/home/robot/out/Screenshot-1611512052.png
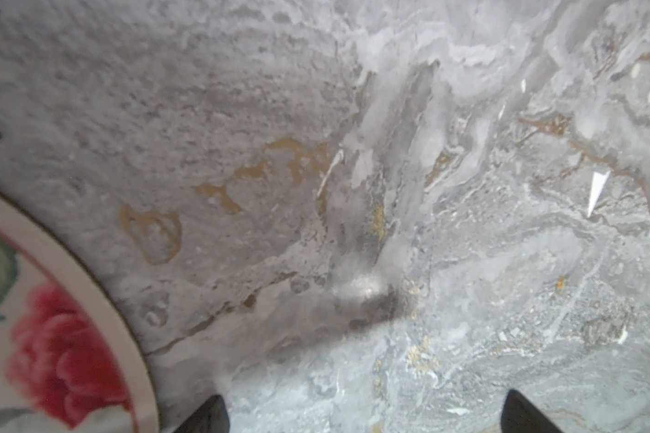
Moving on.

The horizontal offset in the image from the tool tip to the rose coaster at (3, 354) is nine centimetres to the left.
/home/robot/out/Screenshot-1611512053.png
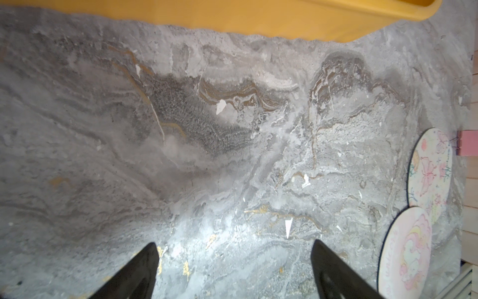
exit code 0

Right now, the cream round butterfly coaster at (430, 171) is forty centimetres from the gripper tips.
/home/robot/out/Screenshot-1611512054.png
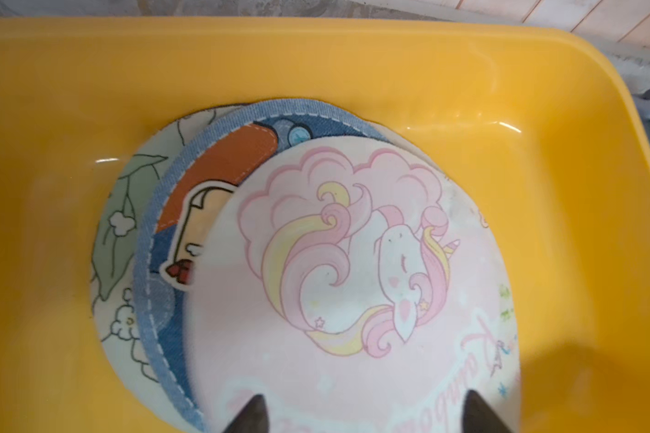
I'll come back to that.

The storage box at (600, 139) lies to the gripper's right.
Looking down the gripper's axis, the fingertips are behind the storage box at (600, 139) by fourteen centimetres.
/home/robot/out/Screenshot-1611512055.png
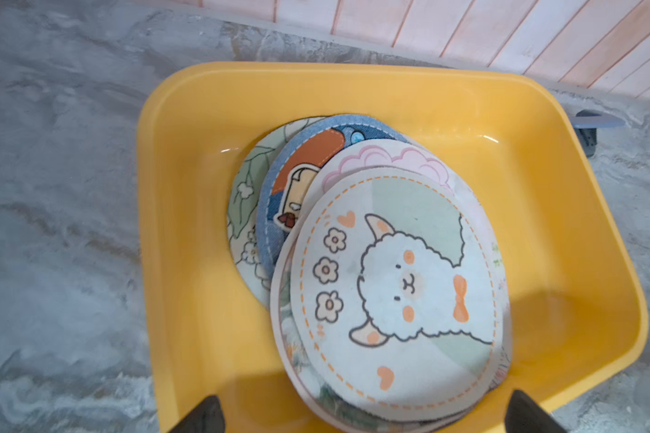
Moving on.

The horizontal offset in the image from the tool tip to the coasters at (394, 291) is two centimetres to the right.
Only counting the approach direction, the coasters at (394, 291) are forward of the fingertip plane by thirteen centimetres.
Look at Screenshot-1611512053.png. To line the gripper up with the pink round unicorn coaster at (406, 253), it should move twenty-eight centimetres to the right and eighteen centimetres down.
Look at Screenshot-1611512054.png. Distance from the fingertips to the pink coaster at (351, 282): seven centimetres.
